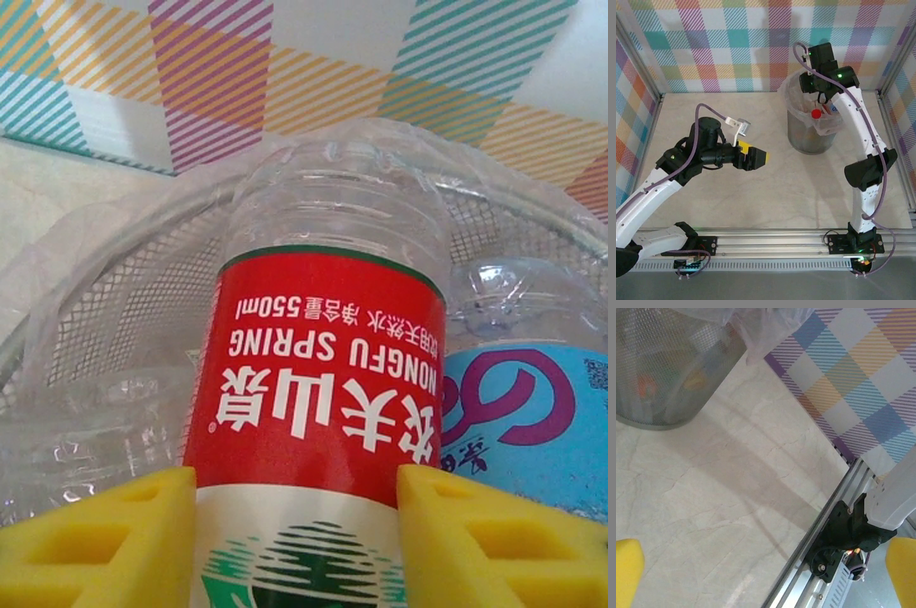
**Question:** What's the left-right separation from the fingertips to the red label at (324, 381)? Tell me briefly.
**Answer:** Looks like 0.5 cm right.

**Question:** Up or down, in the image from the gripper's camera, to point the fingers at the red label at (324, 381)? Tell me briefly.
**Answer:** In the picture, up.

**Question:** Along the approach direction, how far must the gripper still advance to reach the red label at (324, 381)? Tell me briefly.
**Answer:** Roughly 1.1 cm ahead of the tips.

